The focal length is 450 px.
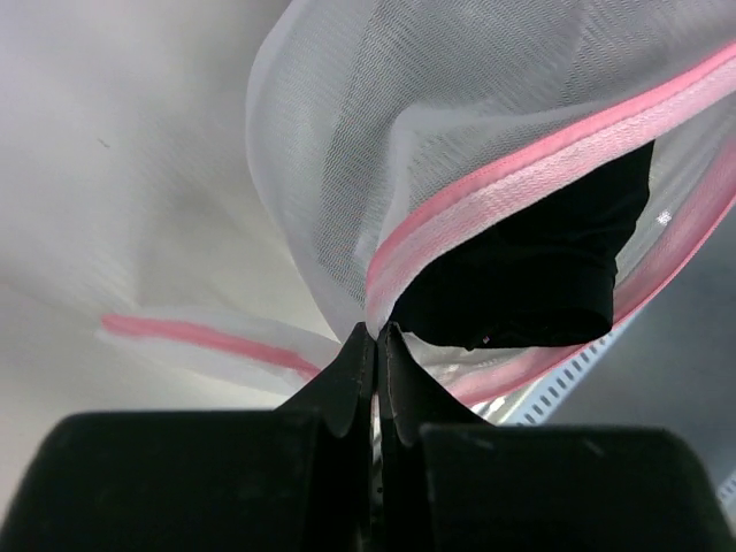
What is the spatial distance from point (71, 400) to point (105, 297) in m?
0.069

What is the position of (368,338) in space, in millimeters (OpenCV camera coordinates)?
(-2, 17, 127)

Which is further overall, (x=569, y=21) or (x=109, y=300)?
(x=109, y=300)

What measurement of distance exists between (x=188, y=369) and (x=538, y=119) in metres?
0.255

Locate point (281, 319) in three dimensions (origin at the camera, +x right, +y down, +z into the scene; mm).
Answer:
(-62, 28, 302)

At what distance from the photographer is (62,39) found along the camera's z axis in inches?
8.62

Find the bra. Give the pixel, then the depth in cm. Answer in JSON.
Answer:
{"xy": [529, 263], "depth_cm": 17.8}

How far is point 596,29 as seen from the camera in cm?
13.3

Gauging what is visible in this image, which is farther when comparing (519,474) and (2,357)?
(2,357)

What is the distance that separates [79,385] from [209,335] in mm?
80

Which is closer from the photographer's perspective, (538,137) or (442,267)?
(538,137)

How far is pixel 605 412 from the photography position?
1.487 feet

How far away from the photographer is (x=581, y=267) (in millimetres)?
177

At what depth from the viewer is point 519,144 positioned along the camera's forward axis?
121 millimetres

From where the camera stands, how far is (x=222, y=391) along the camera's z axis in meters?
0.302

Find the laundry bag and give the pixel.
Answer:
[334, 138]

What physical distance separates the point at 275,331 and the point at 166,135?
0.447 ft

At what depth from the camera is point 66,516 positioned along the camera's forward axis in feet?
0.098

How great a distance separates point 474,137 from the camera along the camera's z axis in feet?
0.421
